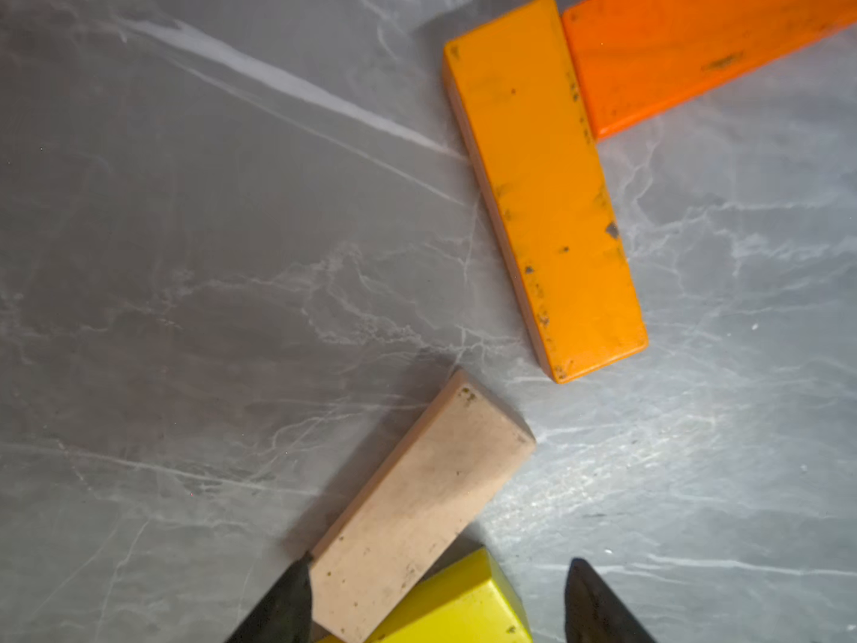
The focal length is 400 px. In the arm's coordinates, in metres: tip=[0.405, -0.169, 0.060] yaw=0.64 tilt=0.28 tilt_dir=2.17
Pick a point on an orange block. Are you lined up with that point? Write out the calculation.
Orange block: pixel (655, 51)
Where the gripper would land: (440, 514)
Gap right in the picture ≈ 0.053 m
Gap up in the picture ≈ 0.118 m
Picture right, in the arm's axes = (cos(yaw), sin(yaw)) = (cos(0.64), sin(0.64)) = (0.802, 0.597)
Picture up, in the arm's axes = (-sin(yaw), cos(yaw)) = (-0.597, 0.802)
Move = gap right * picture right + gap up * picture up = 0.053 * (0.802, 0.597) + 0.118 * (-0.597, 0.802) = (-0.028, 0.126) m
Target = tip + move = (0.405, -0.169) + (-0.028, 0.126) = (0.377, -0.043) m
Distance to move = sqrt((-0.028)^2 + 0.126^2) = 0.129 m
Lined up (within 0.02 m)? 0.129 >= 0.02, so no
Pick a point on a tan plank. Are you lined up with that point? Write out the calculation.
Tan plank: pixel (467, 443)
Where the gripper would land: (440, 514)
Gap right in the picture ≈ 0.008 m
Gap up in the picture ≈ 0.022 m
Picture right, in the arm's axes = (cos(yaw), sin(yaw)) = (cos(0.64), sin(0.64)) = (0.802, 0.597)
Picture up, in the arm's axes = (-sin(yaw), cos(yaw)) = (-0.597, 0.802)
Move = gap right * picture right + gap up * picture up = 0.008 * (0.802, 0.597) + 0.022 * (-0.597, 0.802) = (-0.007, 0.022) m
Target = tip + move = (0.405, -0.169) + (-0.007, 0.022) = (0.398, -0.147) m
Distance to move = sqrt((-0.007)^2 + 0.022^2) = 0.023 m
Lined up (within 0.02 m)? 0.023 >= 0.02, so no
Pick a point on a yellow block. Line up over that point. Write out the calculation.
Yellow block: pixel (511, 83)
Where the gripper would land: (440, 514)
Gap right in the picture ≈ 0.017 m
Gap up in the picture ≈ 0.110 m
Picture right, in the arm's axes = (cos(yaw), sin(yaw)) = (cos(0.64), sin(0.64)) = (0.802, 0.597)
Picture up, in the arm's axes = (-sin(yaw), cos(yaw)) = (-0.597, 0.802)
Move = gap right * picture right + gap up * picture up = 0.017 * (0.802, 0.597) + 0.110 * (-0.597, 0.802) = (-0.052, 0.098) m
Target = tip + move = (0.405, -0.169) + (-0.052, 0.098) = (0.353, -0.071) m
Distance to move = sqrt((-0.052)^2 + 0.098^2) = 0.111 m
Already lined up (within 0.02 m)? 0.111 >= 0.02, so no
